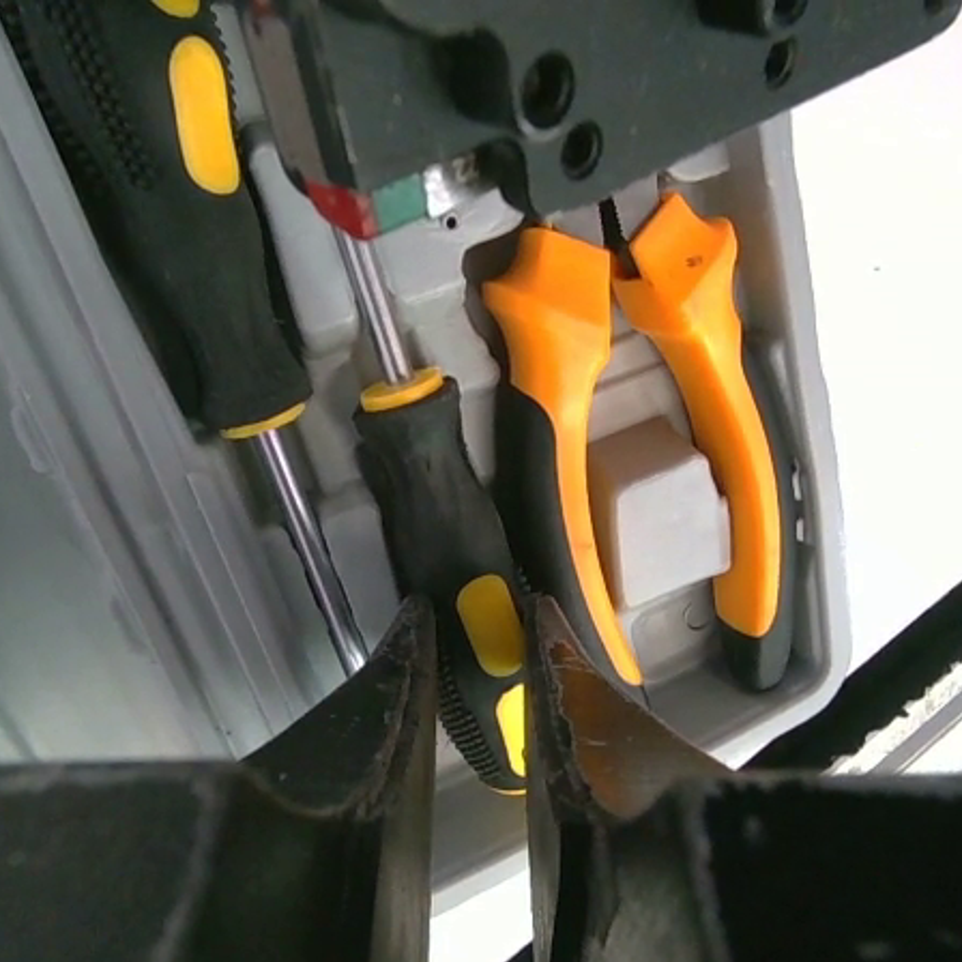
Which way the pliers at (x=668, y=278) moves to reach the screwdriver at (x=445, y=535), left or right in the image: left.
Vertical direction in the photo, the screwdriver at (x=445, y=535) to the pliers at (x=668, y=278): up.
